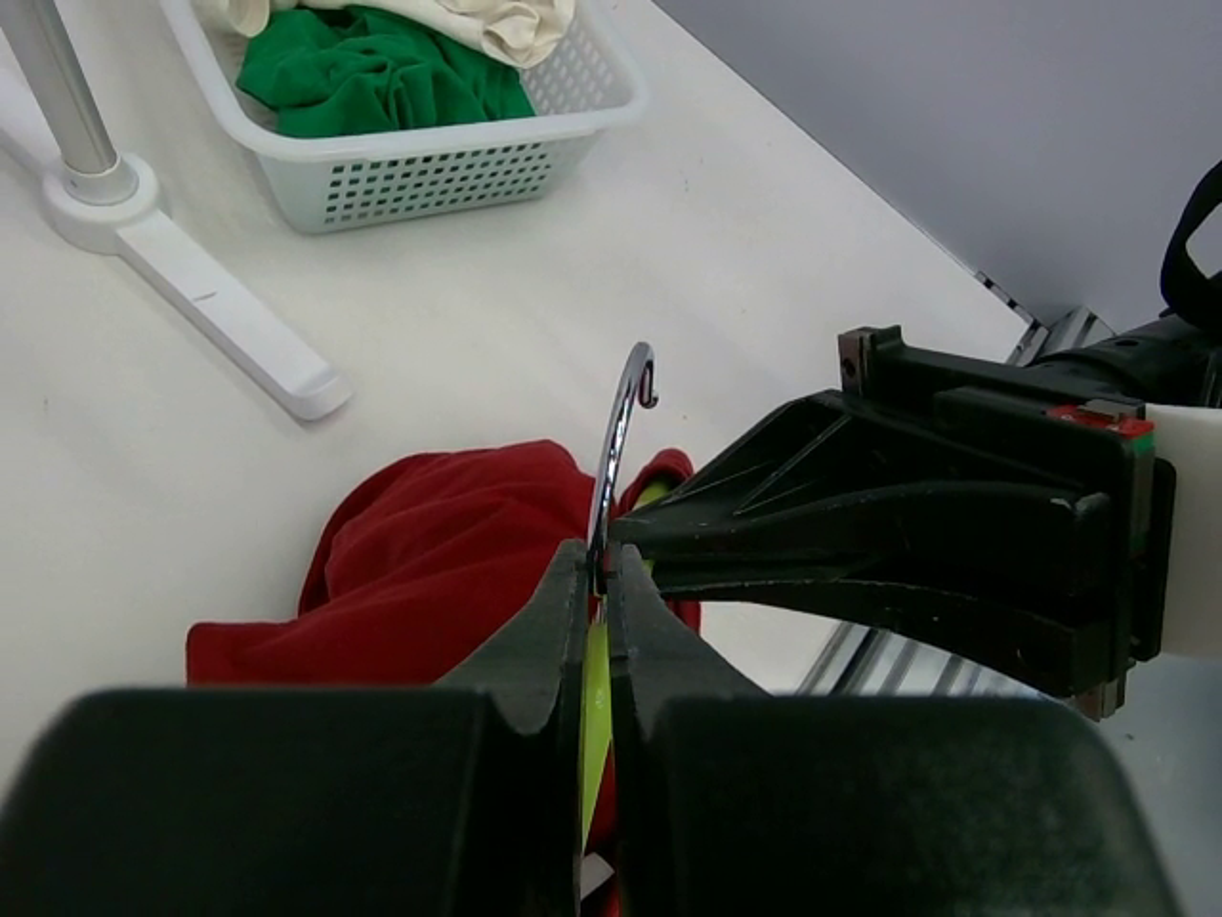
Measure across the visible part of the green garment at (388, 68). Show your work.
True span ≈ 16.1 cm
Endpoints: (239, 77), (496, 62)
Apparent span = √((496 − 239)² + (77 − 62)²) = 257 px
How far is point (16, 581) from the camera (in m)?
0.34
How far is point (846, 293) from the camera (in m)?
0.62
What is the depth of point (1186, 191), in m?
0.62
